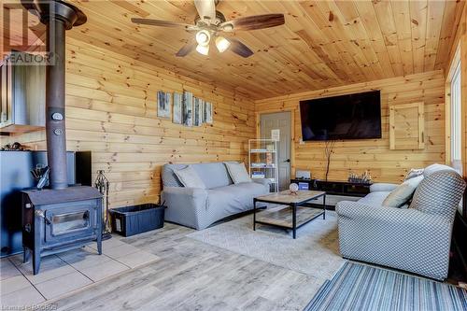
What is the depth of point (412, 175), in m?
3.434
